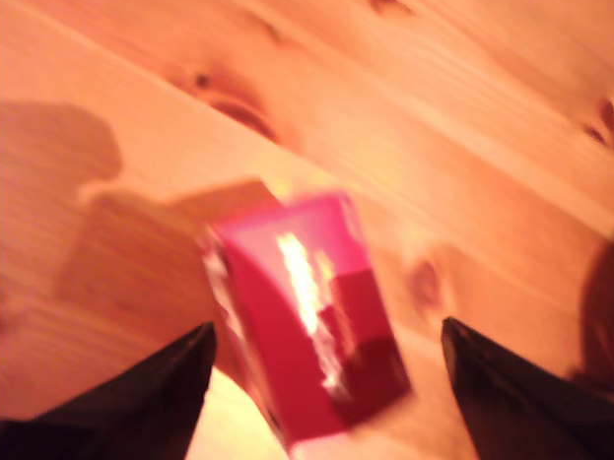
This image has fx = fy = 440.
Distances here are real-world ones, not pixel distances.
measured distance the spot at (254, 257) to the spot at (88, 354): 92 millimeters
front-most of the spot at (48, 294), the spot at (534, 42): the spot at (48, 294)
Distance (the spot at (534, 42), the spot at (491, 401)): 212 millimeters
front-most of the spot at (491, 401), the spot at (318, 33): the spot at (491, 401)
the spot at (254, 257) distance to camera: 114 millimeters
Euclidean distance the spot at (318, 33) to the spot at (48, 294): 154 millimeters
